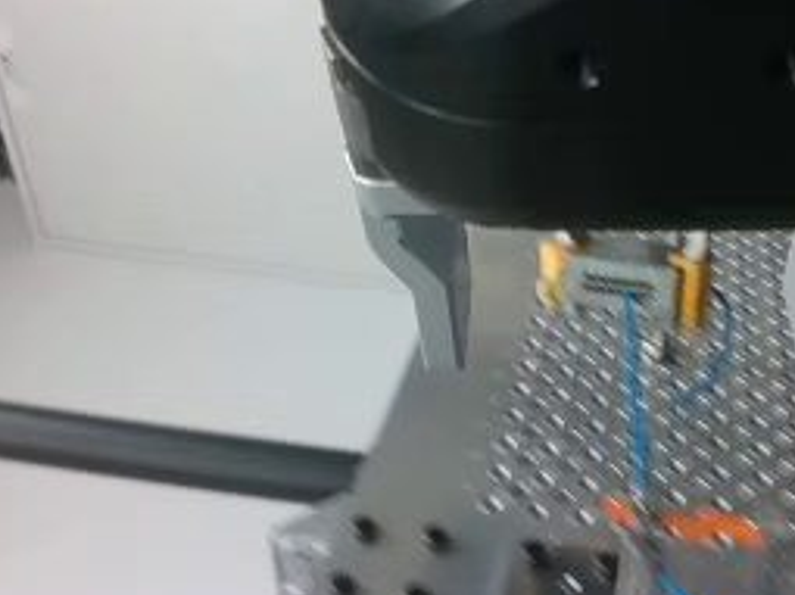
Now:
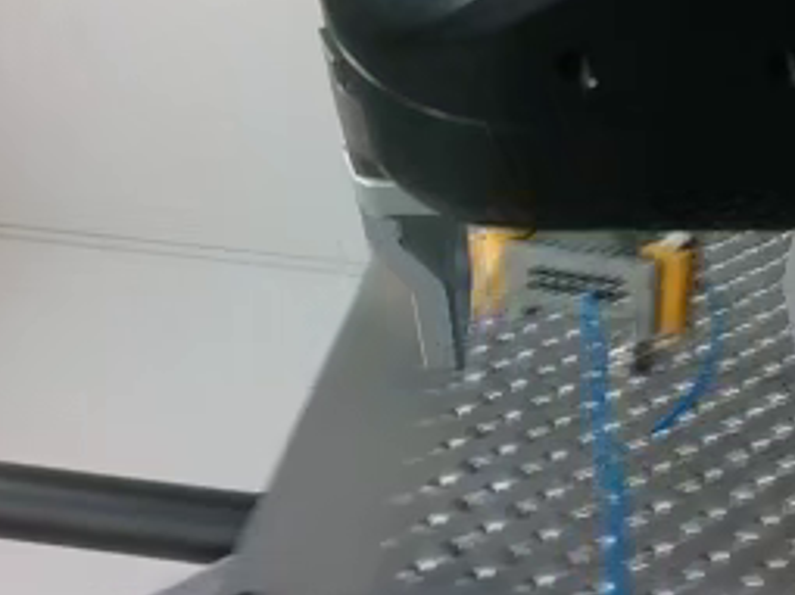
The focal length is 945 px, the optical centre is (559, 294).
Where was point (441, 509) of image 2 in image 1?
[507, 462]
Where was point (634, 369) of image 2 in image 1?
[662, 359]
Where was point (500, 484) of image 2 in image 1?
[553, 445]
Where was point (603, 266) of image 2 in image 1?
[637, 273]
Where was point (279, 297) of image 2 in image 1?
[336, 310]
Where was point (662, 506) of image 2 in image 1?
[681, 464]
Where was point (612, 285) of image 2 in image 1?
[644, 288]
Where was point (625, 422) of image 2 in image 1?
[653, 401]
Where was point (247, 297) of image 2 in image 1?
[307, 310]
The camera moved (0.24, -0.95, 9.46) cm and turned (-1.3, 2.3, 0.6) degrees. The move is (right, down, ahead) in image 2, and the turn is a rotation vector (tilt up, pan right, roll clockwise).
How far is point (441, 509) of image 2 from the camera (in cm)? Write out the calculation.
Match in image 1: (507, 462)
Lens distortion: small
Corrected for the turn = (507, 462) rotated by (1.3, -2.3, -0.6) degrees = (471, 441)
Disparity in y = 441 − 509 = -68 px
Pixels from centre = 441 − 294 = 147 px
Depth = (focal length × move down − pixels from centre × move ahead) ÷ disparity = (945 × (-0.95) − 147 × 9.46) ÷ (-68) = (-897.75 − 1390.62) ÷ (-68) = -2288.37 ÷ (-68) = 33.7 cm
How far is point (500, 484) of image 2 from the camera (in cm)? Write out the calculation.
Match in image 1: (553, 445)
Lens distortion: small
Corrected for the turn = (553, 445) rotated by (1.3, -2.3, -0.6) degrees = (517, 423)
Disparity in y = 423 − 484 = -61 px
Pixels from centre = 423 − 294 = 129 px
Depth = (focal length × move down − pixels from centre × move ahead) ÷ disparity = (945 × (-0.95) − 129 × 9.46) ÷ (-61) = (-897.75 − 1220.34) ÷ (-61) = -2118.09 ÷ (-61) = 34.7 cm
